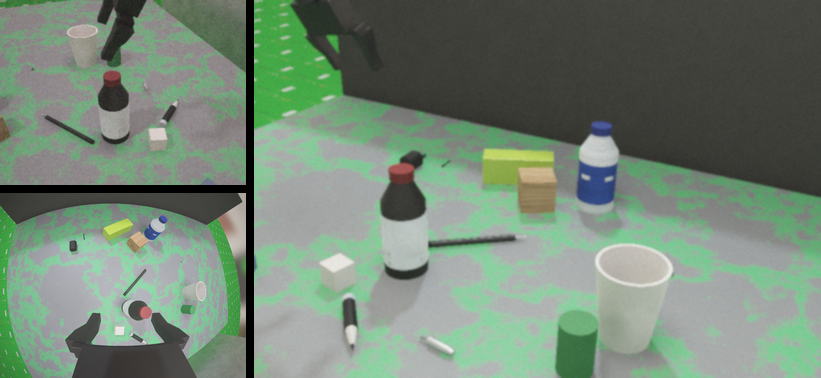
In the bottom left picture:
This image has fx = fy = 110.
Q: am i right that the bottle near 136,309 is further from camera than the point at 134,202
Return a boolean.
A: false
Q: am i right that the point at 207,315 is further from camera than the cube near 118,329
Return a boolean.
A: true
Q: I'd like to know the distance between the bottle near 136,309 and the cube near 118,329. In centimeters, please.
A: 12.0 cm
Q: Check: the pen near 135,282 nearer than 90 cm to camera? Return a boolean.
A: true
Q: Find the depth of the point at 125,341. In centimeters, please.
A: 35.4 cm
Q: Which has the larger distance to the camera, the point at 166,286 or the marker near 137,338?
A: the point at 166,286
